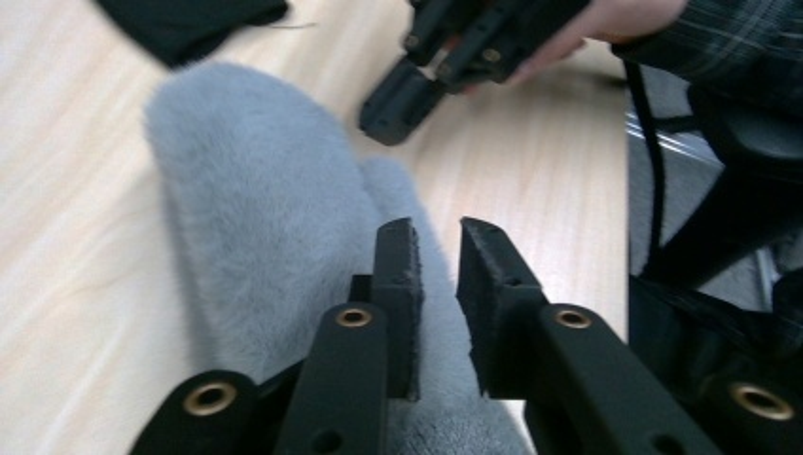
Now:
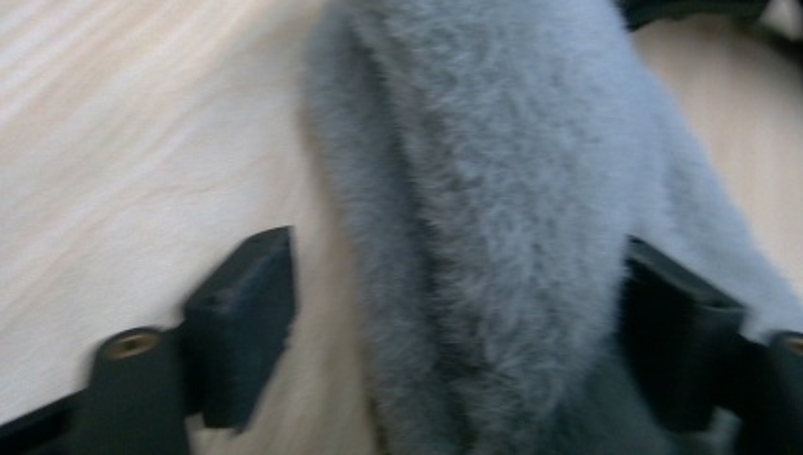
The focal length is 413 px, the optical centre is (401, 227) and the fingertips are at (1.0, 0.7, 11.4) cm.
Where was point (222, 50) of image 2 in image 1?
[122, 189]
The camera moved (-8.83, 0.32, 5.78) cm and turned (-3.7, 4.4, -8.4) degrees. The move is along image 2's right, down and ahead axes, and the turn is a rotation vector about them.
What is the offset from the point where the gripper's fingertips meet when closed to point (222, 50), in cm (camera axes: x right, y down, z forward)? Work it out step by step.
Match in image 1: (122, 189)
Lens distortion: small
With the camera's turn undone = (122, 189) rotated by (3.7, -4.4, 8.4) degrees = (81, 113)
Disparity in x = 81 - 222 = -141 px
Pixels from centre = 81 - 401 = -320 px
Depth = (focal length * move right - pixels from centre * move ahead) / disparity = (413 * (-8.83) - (-320) * 5.78) / (-141) = (-3646.79 - (-1849.6)) / (-141) = -1797.19 / (-141) = 12.7 cm
Right of the camera = (x - centre x) * depth / focal length = (222 - 401) * 12.7 / 413 = -5.5 cm
Down from the camera = (y - centre y) * depth / focal length = (50 - 227) * 12.7 / 413 = -5.4 cm
Offset = (right, down, depth) - fingertips = (-5.5, -5.4, 12.7) - (1.0, 0.7, 11.4) = (-6.5, -6.1, 1.3) cm
Between the fingers? no
